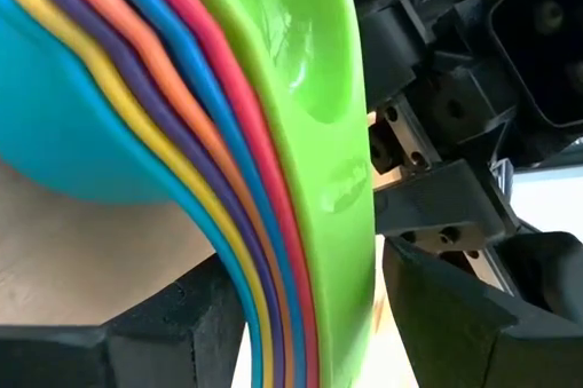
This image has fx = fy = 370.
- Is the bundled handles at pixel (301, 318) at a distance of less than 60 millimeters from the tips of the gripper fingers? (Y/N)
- Y
